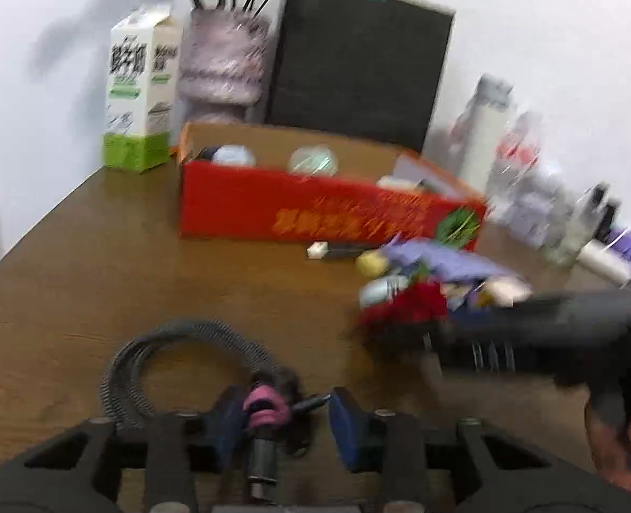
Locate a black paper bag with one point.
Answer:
(357, 57)

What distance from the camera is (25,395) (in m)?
0.155

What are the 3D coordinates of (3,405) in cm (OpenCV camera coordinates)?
(-15.6, 7.1, 14.4)

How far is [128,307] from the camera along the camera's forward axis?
0.785ft

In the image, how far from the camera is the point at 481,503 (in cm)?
5.3

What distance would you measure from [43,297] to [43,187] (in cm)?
59.1

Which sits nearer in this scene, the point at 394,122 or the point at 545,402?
the point at 545,402

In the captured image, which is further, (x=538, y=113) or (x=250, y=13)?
(x=538, y=113)

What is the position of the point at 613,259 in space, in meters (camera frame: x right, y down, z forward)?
(0.538, -0.010, 0.573)

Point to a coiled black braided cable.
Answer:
(165, 362)

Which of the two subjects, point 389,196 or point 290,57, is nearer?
point 389,196

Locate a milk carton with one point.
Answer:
(141, 90)

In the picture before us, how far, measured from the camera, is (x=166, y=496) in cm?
5.7

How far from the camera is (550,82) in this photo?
2.268 ft

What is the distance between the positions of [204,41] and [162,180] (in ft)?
0.708

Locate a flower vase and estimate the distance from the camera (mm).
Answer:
(224, 63), 509 mm

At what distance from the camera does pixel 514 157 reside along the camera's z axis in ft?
2.319

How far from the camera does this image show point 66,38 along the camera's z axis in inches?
21.30

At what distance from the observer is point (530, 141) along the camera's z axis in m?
0.712

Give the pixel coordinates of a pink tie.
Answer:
[264, 416]

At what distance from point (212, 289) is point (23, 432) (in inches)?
6.52

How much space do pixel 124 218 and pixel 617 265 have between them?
75.5cm
